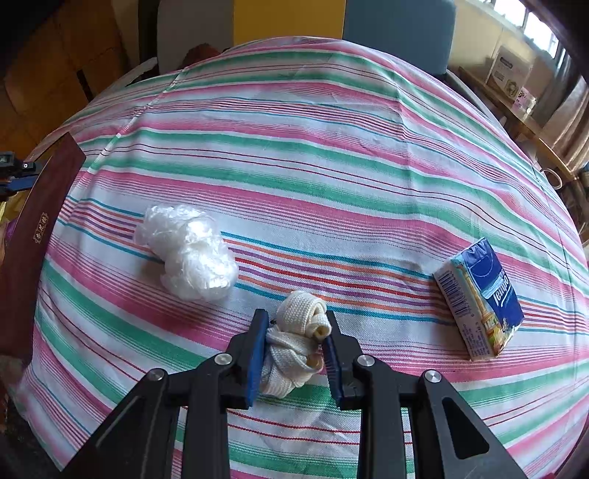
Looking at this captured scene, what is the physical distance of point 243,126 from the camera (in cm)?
19.5

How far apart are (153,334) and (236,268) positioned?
0.068 metres

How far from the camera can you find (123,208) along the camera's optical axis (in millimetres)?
151

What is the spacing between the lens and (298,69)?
0.219 meters

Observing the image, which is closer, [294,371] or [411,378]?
[411,378]

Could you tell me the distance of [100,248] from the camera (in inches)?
5.29

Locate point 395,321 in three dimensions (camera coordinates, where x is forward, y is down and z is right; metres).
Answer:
(0.122, 0.038, 0.062)

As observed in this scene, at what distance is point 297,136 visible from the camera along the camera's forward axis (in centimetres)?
18.7

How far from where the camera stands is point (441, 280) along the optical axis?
0.413 ft

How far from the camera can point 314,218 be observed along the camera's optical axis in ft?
0.498

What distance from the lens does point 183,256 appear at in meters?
0.104

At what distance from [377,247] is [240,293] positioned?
9.1cm

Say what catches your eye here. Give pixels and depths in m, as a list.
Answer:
- blue tissue pack (478, 299): 0.103 m

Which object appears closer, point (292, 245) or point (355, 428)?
point (355, 428)

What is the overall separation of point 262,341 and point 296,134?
17.9 centimetres

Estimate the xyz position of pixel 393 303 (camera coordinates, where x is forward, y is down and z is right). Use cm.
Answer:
(12.7, 2.8, 6.1)

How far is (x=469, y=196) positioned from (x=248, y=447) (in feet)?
0.873

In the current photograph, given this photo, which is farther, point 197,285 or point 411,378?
point 197,285
